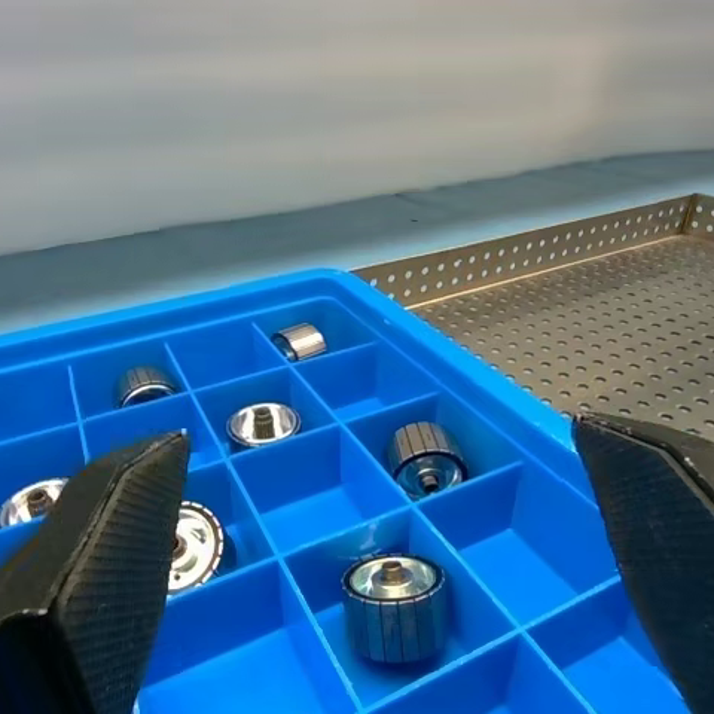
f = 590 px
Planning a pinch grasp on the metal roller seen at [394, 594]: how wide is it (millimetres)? 32mm
